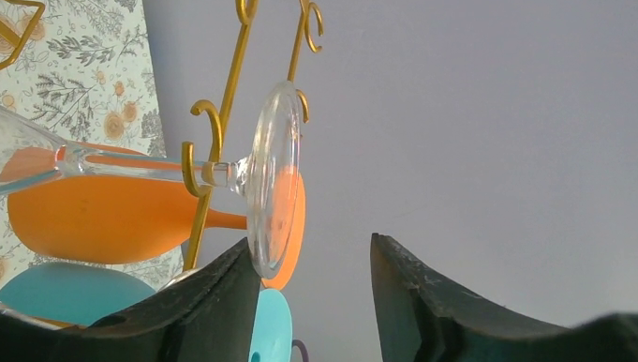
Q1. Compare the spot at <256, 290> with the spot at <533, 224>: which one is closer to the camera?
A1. the spot at <256, 290>

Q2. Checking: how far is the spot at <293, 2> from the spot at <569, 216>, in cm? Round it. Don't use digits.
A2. fifty-two centimetres

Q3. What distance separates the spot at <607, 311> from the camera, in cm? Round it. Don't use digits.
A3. sixty-four centimetres

